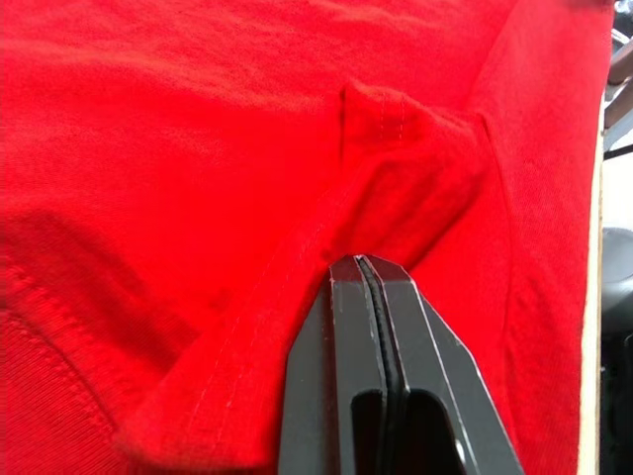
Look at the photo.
Does the camera see pixel [498, 63] from a shorter distance than pixel [403, 167]?
no
Pick the nearer of pixel [463, 60] and pixel [218, 269].
pixel [218, 269]
Pixel [93, 349] closer than pixel [272, 193]?
yes
i need the depth for pixel [161, 238]
[cm] No need to be exact.
9 centimeters
